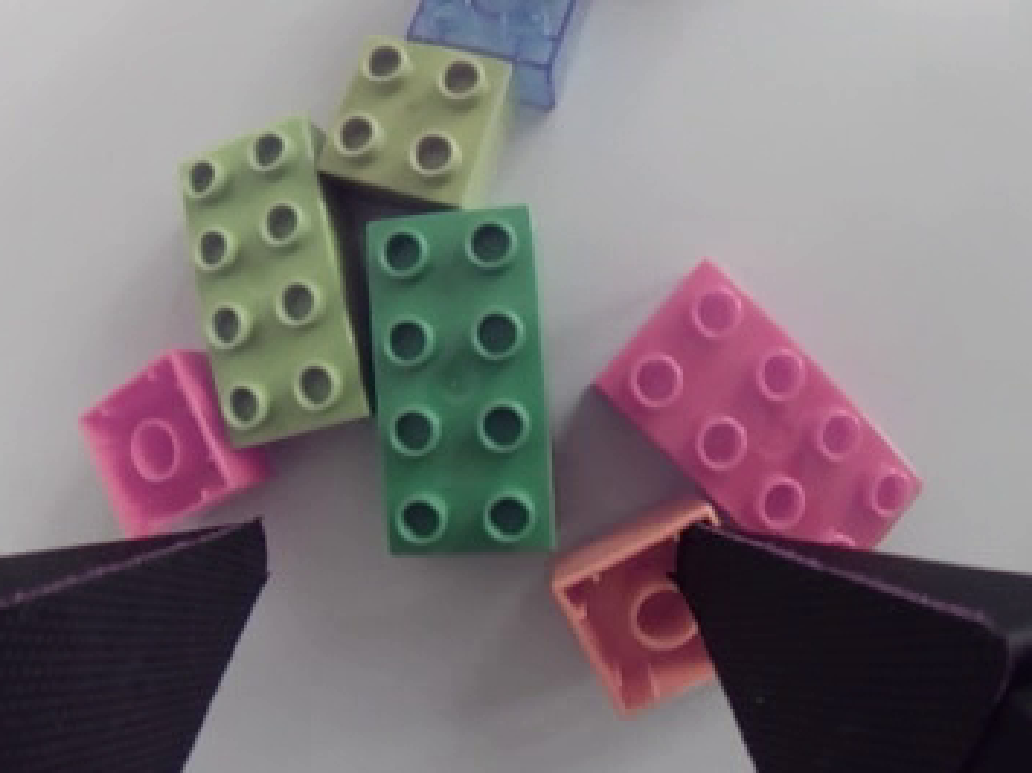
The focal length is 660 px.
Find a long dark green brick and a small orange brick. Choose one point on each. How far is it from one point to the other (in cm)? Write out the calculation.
Long dark green brick: at (457, 373), depth ≈ 11.6 cm
Small orange brick: at (629, 597), depth ≈ 11.4 cm
Offset across the image ≈ 5.2 cm
Depth offset = 11.6 - 11.4 = 0.2 cm
Total distance = √(offset across the image² + depth offset²) = √(5.2² + 0.2²) = 5.2 cm
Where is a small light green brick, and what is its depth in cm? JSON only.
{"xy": [420, 120], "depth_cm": 11.9}
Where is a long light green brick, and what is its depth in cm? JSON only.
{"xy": [271, 280], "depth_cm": 12.3}
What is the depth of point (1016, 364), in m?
0.115
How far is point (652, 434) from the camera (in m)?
0.113
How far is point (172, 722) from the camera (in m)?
0.078
